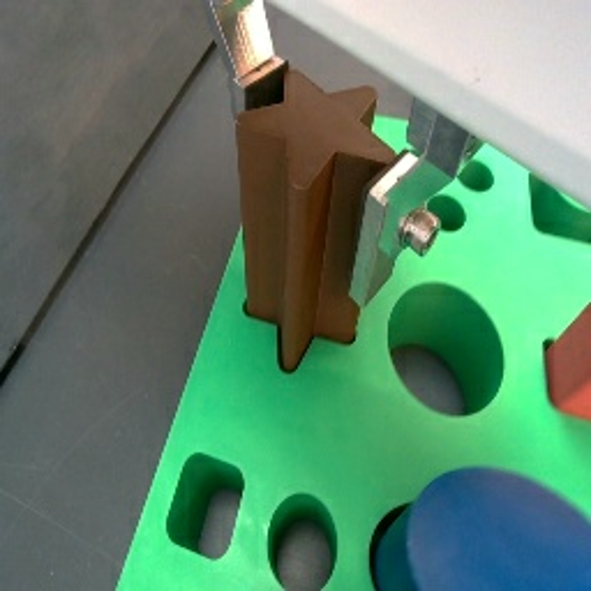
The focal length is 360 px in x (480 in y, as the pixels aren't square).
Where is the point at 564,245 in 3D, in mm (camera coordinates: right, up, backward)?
(143, 20, -186)

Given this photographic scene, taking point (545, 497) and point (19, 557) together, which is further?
point (19, 557)

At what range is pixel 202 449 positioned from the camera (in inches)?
5.97

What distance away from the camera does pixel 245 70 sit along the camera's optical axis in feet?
0.43

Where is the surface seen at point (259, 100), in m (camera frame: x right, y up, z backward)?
(-0.011, 0.056, -0.136)

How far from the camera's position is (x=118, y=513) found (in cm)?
18.9

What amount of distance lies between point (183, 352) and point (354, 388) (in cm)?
11.8

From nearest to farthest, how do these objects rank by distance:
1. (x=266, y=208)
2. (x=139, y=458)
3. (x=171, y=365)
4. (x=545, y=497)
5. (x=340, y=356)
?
1. (x=545, y=497)
2. (x=266, y=208)
3. (x=340, y=356)
4. (x=139, y=458)
5. (x=171, y=365)

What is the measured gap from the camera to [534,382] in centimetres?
15.6

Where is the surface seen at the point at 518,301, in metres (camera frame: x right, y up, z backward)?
(0.111, -0.001, -0.173)

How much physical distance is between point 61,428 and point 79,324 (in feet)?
0.18

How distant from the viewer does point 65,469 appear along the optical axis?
201 mm

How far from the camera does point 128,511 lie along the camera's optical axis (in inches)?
7.47

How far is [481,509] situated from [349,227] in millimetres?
77

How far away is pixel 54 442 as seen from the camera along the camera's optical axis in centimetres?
20.7

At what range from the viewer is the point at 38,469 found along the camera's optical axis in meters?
0.20

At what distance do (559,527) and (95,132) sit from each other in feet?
1.06

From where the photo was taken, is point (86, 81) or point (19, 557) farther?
point (86, 81)

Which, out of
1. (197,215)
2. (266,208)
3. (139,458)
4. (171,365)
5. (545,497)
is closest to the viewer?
(545,497)

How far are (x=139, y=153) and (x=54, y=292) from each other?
11.5cm

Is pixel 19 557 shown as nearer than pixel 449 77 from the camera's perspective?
No

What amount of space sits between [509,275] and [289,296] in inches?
4.67

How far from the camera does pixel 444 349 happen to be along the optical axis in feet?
0.68
